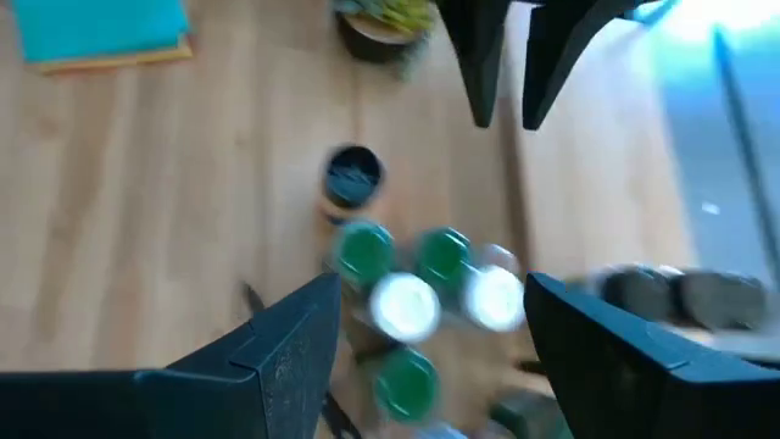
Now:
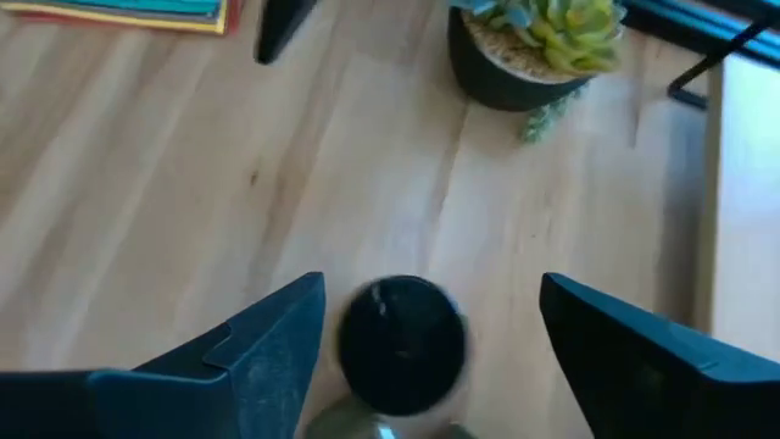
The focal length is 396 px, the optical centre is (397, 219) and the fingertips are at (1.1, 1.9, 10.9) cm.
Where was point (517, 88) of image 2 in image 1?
[385, 50]
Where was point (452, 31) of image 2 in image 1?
[338, 22]
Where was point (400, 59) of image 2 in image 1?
[309, 45]
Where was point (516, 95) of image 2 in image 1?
[386, 54]
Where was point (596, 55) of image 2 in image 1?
[421, 20]
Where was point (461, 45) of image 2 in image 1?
[346, 30]
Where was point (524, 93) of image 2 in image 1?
[390, 52]
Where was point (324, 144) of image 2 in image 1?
[275, 113]
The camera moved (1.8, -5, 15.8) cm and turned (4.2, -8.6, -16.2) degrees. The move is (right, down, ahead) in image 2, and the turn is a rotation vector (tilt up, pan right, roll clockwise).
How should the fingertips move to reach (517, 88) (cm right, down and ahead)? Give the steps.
In image 1: (385, 50)
Lens distortion: small
Without the rotation = (385, 50) rotated by (-4.2, 8.6, 16.2) degrees = (487, 92)
Shift in x = 487 − 517 = -30 px
Pixels from centre = 487 − 397 = 90 px
Depth = (focal length × move right − pixels from centre × move ahead) ÷ shift = (396 × 1.8 − 90 × 15.8) ÷ (-30) = (712.8 − 1422) ÷ (-30) = -709.2 ÷ (-30) = 23.6 cm
Right of the camera = (x − centre x) × depth ÷ focal length = (517 − 397) × 23.6 ÷ 396 = 7.2 cm
Down from the camera = (y − centre y) × depth ÷ focal length = (88 − 219) × 23.6 ÷ 396 = -7.8 cm
Offset = (right, down, depth) − fingertips = (7.2, -7.8, 23.6) − (1.1, 1.9, 10.9) = (6.1, -9.7, 12.7) cm
If I closed now, would that point be between the fingertips? no
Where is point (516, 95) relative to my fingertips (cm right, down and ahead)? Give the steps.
In image 1: (386, 54)
Lens distortion: small
Without the rotation = (386, 54) rotated by (-4.2, 8.6, 16.2) degrees = (487, 96)
Shift in x = 487 − 516 = -29 px
Pixels from centre = 487 − 397 = 90 px
Depth = (focal length × move right − pixels from centre × move ahead) ÷ shift = (396 × 1.8 − 90 × 15.8) ÷ (-29) = (712.8 − 1422) ÷ (-29) = -709.2 ÷ (-29) = 24.5 cm
Right of the camera = (x − centre x) × depth ÷ focal length = (516 − 397) × 24.5 ÷ 396 = 7.4 cm
Down from the camera = (y − centre y) × depth ÷ focal length = (95 − 219) × 24.5 ÷ 396 = -7.7 cm
Offset = (right, down, depth) − fingertips = (7.4, -7.7, 24.5) − (1.1, 1.9, 10.9) = (6.3, -9.6, 13.6) cm
If I closed now, would that point be between the fingertips? no
